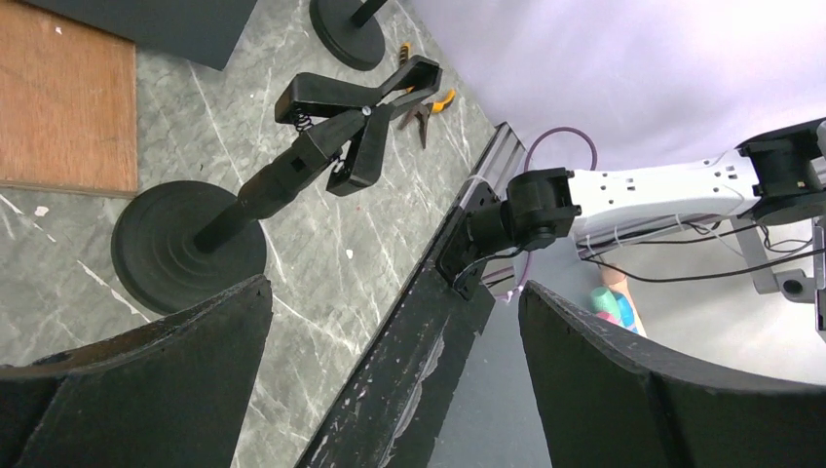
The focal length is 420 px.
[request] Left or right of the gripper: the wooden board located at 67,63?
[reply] Left
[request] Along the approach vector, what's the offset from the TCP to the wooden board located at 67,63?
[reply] 194 mm
